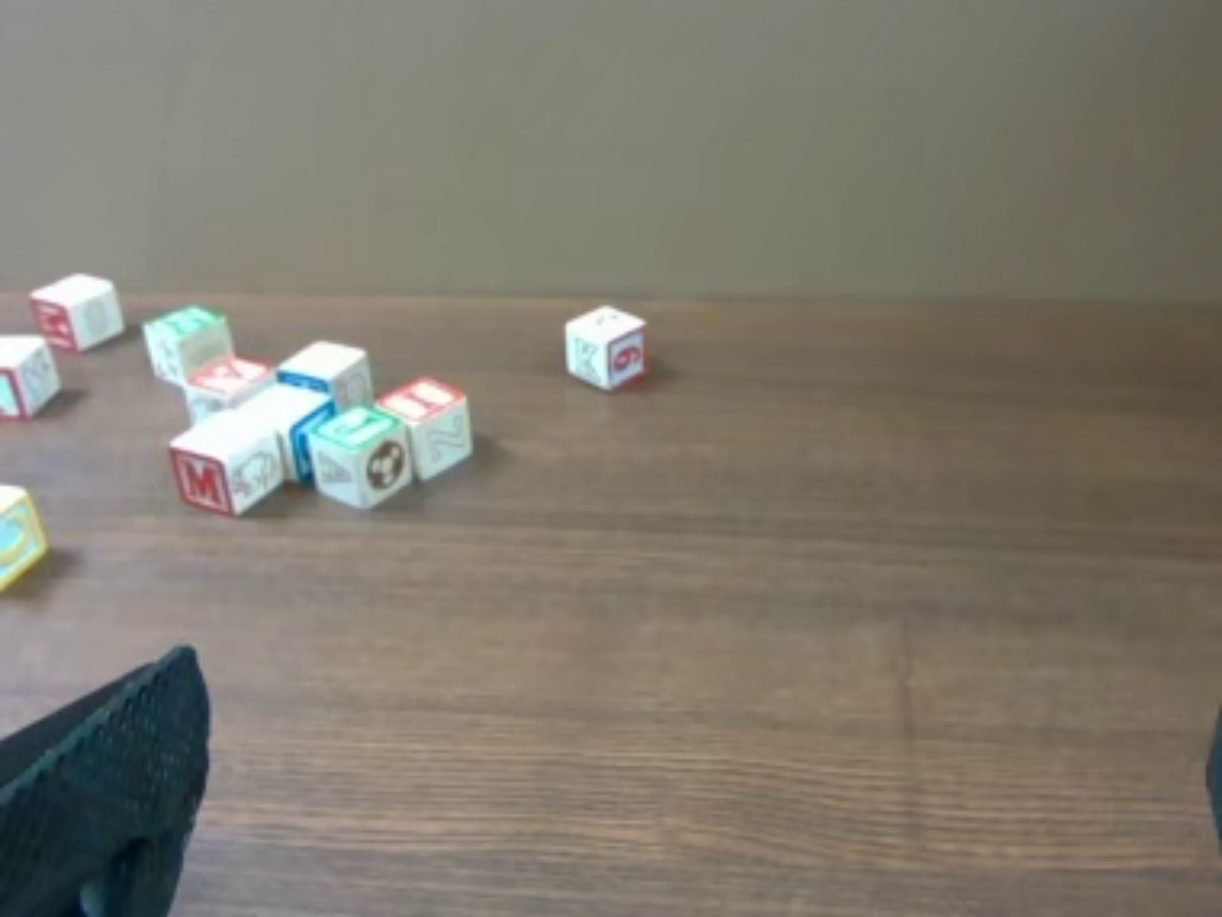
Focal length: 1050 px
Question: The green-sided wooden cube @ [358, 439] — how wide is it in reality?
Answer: 3.8 cm wide.

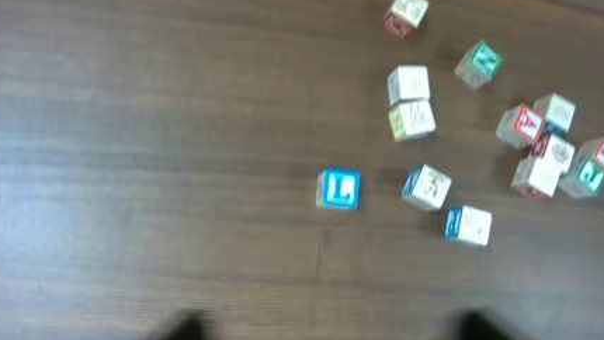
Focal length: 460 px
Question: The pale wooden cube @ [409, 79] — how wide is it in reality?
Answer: 3.7 cm wide.

